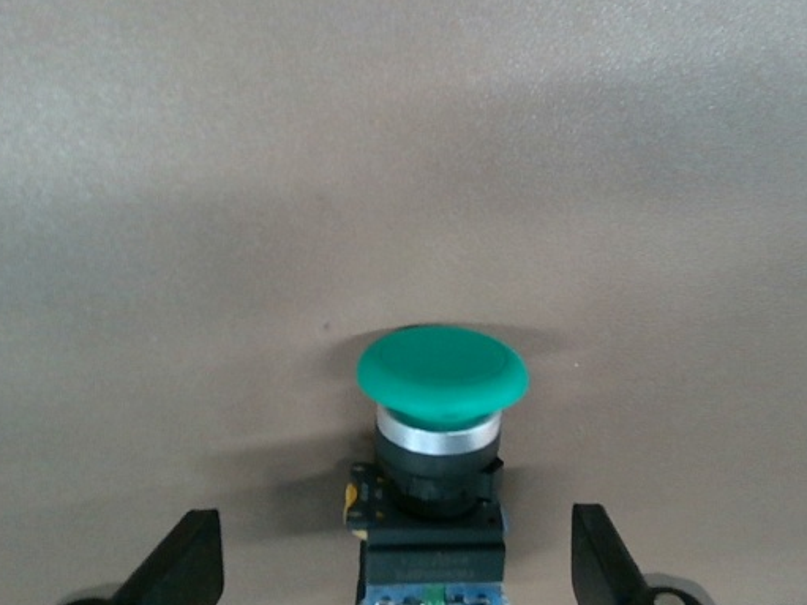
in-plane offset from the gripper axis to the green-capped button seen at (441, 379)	Right: 1 cm, then up: 5 cm
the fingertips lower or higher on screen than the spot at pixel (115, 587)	Higher
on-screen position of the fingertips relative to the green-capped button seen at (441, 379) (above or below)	Below
